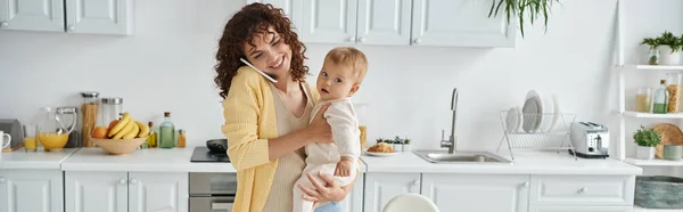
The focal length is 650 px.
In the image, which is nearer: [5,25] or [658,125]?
[5,25]

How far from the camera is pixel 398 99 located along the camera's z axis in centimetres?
365

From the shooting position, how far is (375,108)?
3.63 metres

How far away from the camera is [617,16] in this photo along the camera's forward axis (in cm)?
373

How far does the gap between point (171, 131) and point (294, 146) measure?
189 centimetres

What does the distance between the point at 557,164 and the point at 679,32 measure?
4.18 feet

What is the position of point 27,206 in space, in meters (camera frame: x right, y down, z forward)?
(-1.42, 0.46, 2.95)

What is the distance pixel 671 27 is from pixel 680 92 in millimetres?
397

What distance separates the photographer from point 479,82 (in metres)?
3.69

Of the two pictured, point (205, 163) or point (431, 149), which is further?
point (431, 149)

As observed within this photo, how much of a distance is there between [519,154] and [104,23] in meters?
2.23

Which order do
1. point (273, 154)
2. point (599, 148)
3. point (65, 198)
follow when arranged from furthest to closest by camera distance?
point (599, 148)
point (65, 198)
point (273, 154)

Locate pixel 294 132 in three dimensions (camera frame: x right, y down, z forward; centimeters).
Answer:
(-12, 7, 168)

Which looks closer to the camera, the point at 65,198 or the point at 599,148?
the point at 65,198

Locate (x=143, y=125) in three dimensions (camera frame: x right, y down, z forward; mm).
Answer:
(-978, 99, 3223)

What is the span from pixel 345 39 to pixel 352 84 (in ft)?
4.78

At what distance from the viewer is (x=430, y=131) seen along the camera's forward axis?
369 centimetres

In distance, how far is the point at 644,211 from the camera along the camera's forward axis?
3.39m

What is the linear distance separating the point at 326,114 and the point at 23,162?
183 centimetres

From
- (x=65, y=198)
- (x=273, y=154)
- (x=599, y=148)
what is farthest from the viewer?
(x=599, y=148)

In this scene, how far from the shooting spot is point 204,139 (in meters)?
3.52

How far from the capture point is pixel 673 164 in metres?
3.59

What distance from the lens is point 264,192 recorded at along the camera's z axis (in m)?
1.71
